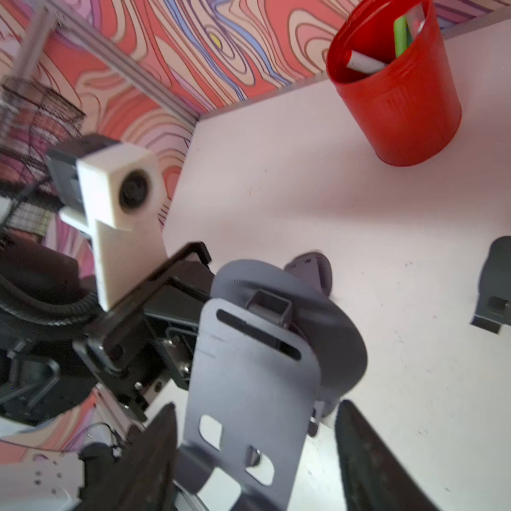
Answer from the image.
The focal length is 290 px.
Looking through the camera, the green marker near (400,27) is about 30 cm away.
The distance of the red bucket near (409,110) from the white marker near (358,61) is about 8 cm.
